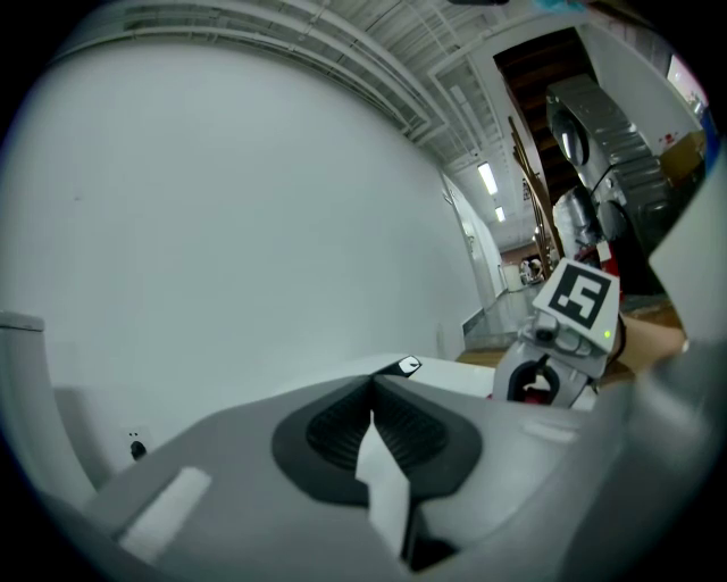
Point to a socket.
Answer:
(136,446)

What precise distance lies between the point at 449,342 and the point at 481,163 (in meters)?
2.929

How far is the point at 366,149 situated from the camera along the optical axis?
0.879 m

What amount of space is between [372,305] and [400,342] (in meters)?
0.207

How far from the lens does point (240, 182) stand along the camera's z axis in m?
0.387

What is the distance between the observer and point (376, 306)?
2.081 feet

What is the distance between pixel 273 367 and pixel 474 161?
3.390 metres

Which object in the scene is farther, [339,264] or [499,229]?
[499,229]

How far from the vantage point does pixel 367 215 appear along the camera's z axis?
726mm

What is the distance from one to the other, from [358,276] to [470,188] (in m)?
3.566

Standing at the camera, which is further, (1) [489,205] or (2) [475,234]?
(1) [489,205]

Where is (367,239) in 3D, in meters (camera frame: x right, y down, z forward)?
(0.003, -0.216, 0.687)

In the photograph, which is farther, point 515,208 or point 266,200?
point 515,208

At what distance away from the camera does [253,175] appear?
1.372 feet

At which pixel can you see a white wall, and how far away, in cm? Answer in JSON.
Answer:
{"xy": [227, 229], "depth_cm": 35.3}

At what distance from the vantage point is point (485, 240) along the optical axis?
2.891m

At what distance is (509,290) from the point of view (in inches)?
137.49

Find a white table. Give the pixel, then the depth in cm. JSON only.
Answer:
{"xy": [460, 377], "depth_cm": 29.2}

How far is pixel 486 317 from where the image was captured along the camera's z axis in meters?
1.535

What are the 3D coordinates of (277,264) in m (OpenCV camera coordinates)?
(-0.238, -0.074, 0.426)
